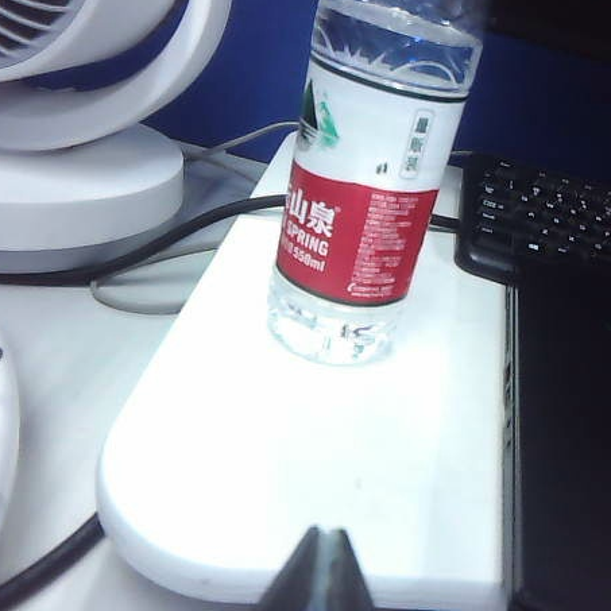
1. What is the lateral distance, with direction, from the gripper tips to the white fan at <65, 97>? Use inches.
About 7.8 inches to the left.
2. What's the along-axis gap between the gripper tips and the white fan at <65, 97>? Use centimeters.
33.5 centimeters.
